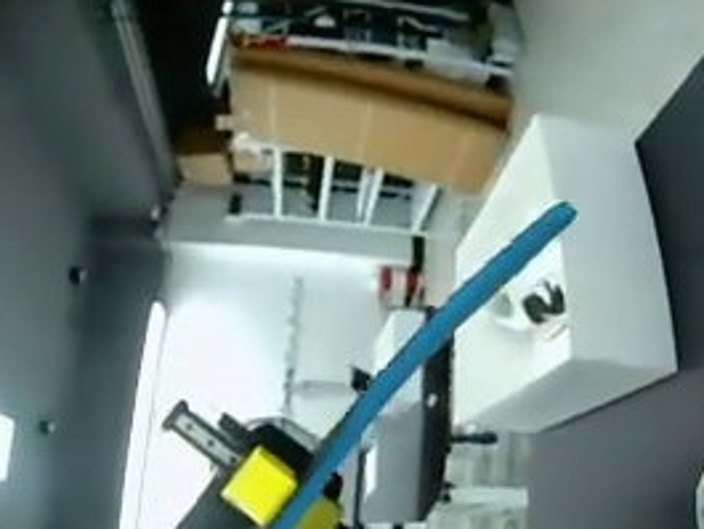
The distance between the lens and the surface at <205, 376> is 4.71 m.
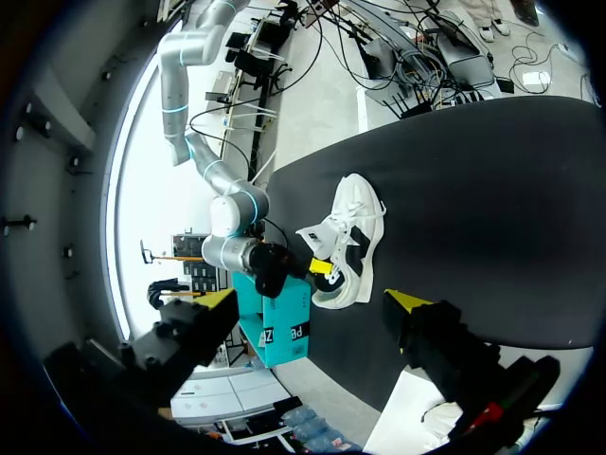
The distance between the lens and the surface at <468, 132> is 0.23 m.
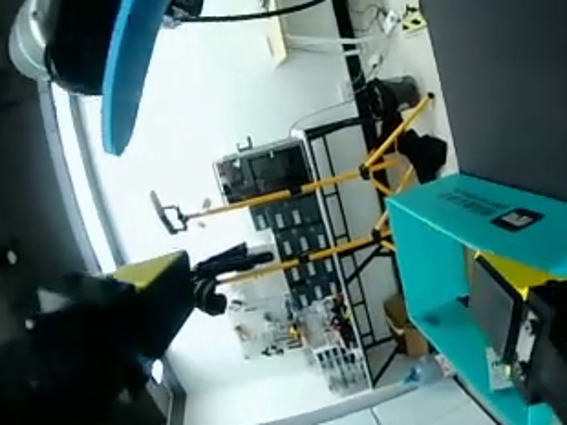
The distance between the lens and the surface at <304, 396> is 3.46 m.
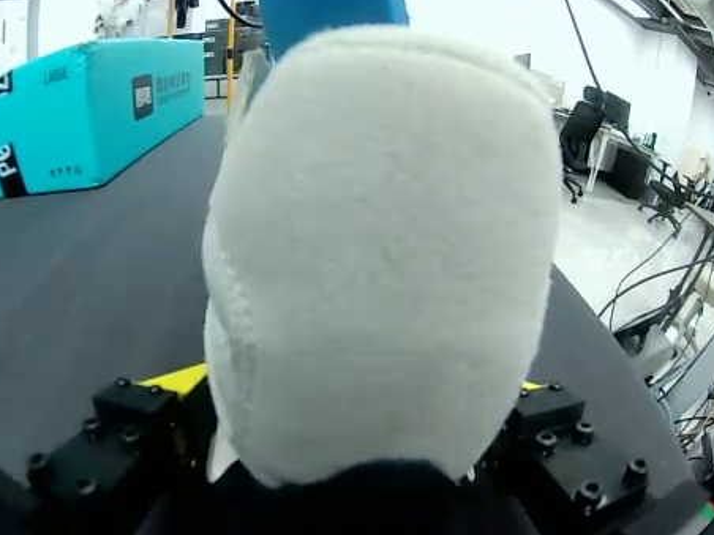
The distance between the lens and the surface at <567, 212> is 2.37 m.
